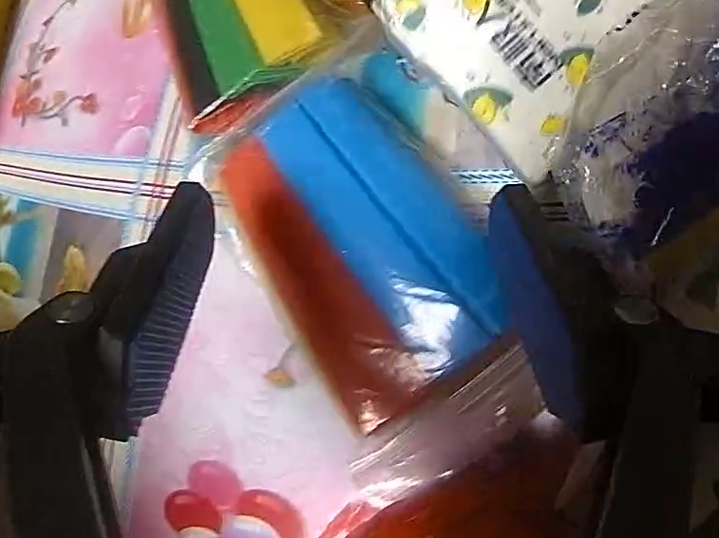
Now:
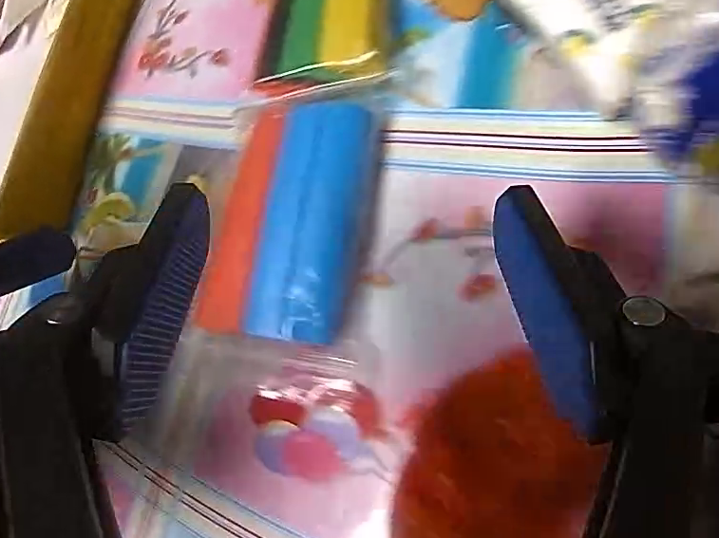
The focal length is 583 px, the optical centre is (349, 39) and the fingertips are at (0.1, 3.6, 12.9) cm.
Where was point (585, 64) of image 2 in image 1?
[498, 132]
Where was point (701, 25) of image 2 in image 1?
[656, 85]
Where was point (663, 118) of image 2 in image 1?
[605, 213]
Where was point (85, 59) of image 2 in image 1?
out of view
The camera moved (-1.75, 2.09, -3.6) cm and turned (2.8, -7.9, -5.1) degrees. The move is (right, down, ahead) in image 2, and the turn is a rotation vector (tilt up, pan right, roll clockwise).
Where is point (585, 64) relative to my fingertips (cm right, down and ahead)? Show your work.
Same point in image 1: (498, 132)
Lens distortion: small
Corrected for the turn = (498, 132) rotated by (-2.8, 7.9, 5.1) degrees = (578, 184)
Disparity in y = 184 - 64 = 120 px
Pixels from centre = 184 - 39 = 145 px
Depth = (focal length · move down - pixels from centre · move ahead) / disparity = (583 · 2.09 - 145 · (-3.6)) / 120 = (1218.47 - (-522)) / 120 = 1740.47 / 120 = 14.5 cm
Right of the camera ≈ 6.2 cm
Down from the camera ≈ 0.7 cm
Offset = (right, down, depth) - fingertips = (6.2, 0.7, 14.5) - (0.1, 3.6, 12.9) = (6.1, -2.9, 1.6) cm
Between the fingers? no
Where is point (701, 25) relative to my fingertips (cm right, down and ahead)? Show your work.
Same point in image 1: (656, 85)
Lens distortion: too large to triangulate
Estimated depth ≈ 12.0 cm
Right of the camera ≈ 8.3 cm
Down from the camera ≈ -0.3 cm
Offset = (right, down, depth) - fingertips = (8.3, -0.3, 12.0) - (0.1, 3.6, 12.9) = (8.2, -3.9, -0.9) cm
Between the fingers? no
